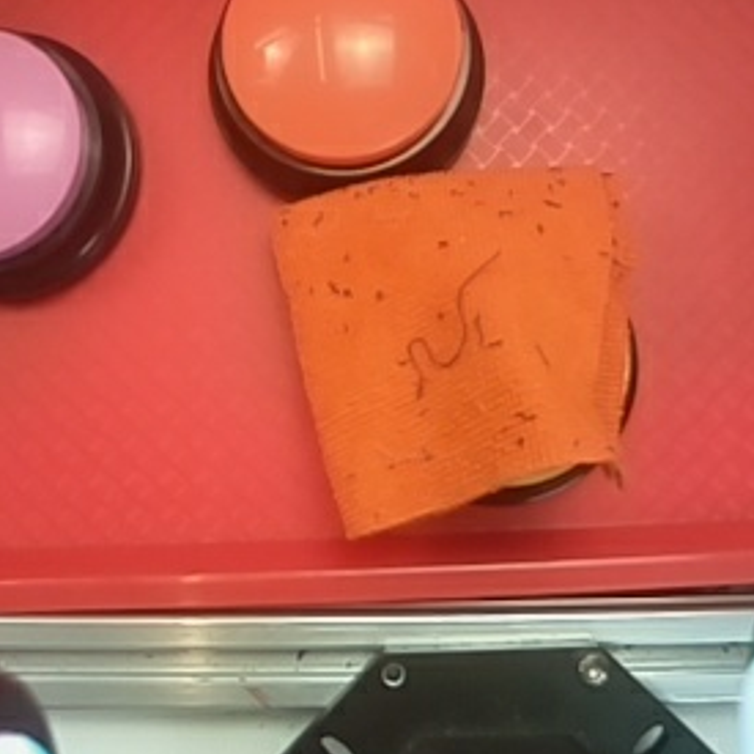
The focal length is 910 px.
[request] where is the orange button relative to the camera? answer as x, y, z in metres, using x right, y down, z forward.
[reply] (-0.018, -0.102, 0.262)
